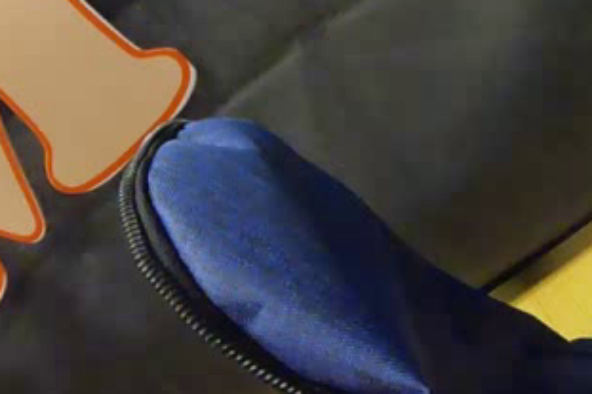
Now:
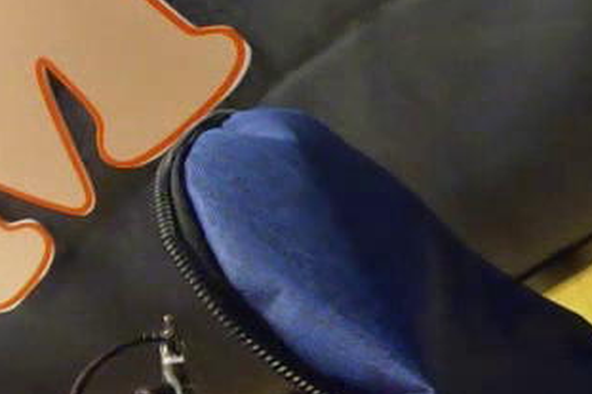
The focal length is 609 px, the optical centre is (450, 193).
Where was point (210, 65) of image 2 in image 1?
[155, 88]
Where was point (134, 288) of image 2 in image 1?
[90, 316]
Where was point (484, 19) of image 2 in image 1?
[424, 33]
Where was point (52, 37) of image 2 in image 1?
[0, 62]
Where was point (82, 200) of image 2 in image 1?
[33, 228]
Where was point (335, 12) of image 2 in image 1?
[278, 31]
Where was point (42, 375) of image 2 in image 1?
out of view
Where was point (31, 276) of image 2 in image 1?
out of view
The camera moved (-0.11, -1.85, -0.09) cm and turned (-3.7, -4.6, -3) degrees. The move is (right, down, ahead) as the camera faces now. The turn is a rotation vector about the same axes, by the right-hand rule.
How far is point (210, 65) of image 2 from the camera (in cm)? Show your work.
Same point in image 1: (155, 88)
Lens distortion: too large to triangulate
Depth ~ 41.9 cm
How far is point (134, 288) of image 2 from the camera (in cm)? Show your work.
Same point in image 1: (90, 316)
Lens distortion: too large to triangulate
Depth ~ 49.6 cm
